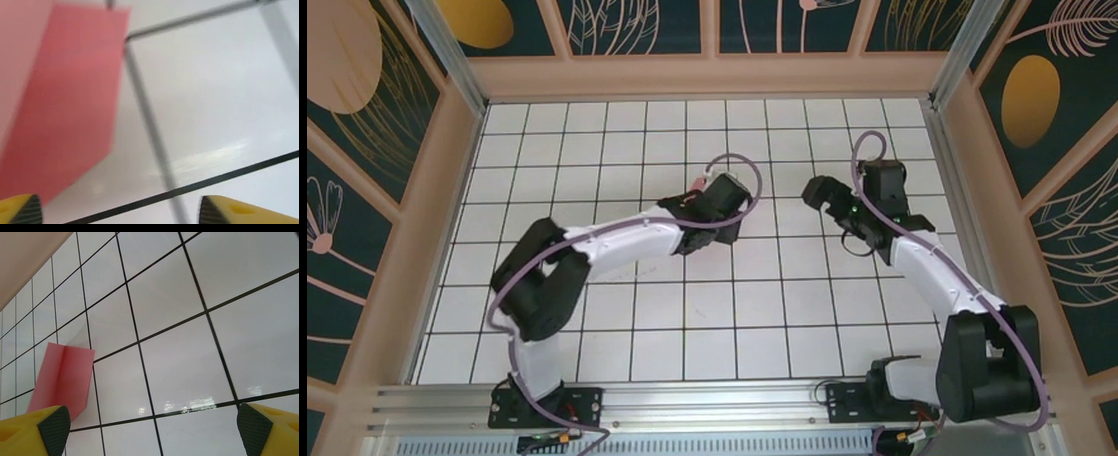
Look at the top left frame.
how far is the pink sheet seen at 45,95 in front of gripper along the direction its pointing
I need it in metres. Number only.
0.094

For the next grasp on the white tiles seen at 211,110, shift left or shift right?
right

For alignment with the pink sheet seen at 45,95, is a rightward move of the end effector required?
no

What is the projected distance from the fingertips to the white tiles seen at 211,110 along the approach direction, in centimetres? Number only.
8.6

